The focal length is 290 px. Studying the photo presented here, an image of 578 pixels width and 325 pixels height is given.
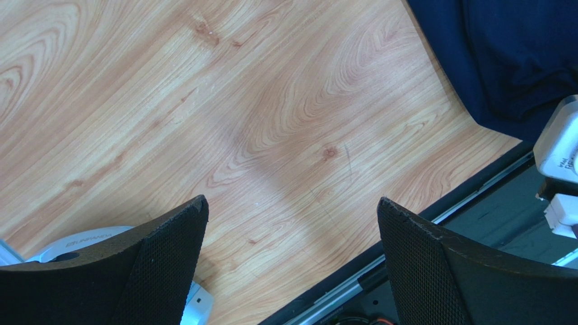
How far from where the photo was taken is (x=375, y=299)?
0.340 meters

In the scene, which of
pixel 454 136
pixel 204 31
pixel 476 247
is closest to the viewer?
pixel 476 247

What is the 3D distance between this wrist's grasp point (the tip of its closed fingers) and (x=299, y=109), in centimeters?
16.6

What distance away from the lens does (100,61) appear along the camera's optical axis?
0.931 feet

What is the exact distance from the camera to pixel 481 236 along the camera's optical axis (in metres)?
0.328

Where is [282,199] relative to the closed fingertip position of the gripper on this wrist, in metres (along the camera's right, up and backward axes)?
(-0.011, -0.018, -0.169)

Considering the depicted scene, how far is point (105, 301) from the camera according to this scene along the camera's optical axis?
0.068 meters

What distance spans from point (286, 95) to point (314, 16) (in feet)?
0.258

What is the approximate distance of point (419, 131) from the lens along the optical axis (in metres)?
0.303

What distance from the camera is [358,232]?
0.328 meters

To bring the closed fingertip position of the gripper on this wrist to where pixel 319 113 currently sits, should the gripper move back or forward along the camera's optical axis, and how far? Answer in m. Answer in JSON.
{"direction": "forward", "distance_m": 0.148}

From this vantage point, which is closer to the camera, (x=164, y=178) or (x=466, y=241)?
(x=466, y=241)

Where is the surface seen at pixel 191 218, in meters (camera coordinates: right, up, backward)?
(-0.043, -0.023, -0.124)

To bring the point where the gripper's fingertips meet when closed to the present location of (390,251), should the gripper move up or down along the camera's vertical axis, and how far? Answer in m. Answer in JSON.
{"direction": "down", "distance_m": 0.018}

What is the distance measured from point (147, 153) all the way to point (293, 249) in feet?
0.620

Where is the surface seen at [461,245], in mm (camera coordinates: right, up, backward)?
(50, -24, -86)

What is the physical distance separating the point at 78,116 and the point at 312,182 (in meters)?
0.249

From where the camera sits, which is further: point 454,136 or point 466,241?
point 454,136

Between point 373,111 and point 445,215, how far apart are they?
5.74 inches

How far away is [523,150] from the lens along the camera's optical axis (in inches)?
12.21

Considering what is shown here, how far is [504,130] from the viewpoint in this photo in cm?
29.1

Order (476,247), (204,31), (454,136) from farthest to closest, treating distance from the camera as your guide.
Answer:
(454,136), (204,31), (476,247)

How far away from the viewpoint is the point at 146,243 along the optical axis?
8.7cm

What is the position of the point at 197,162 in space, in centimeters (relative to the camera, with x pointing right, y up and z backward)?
(-10.0, 0.3, -30.8)

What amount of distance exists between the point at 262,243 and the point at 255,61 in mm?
194

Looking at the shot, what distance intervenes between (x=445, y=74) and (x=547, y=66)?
0.313ft

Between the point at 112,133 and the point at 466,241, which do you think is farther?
the point at 112,133
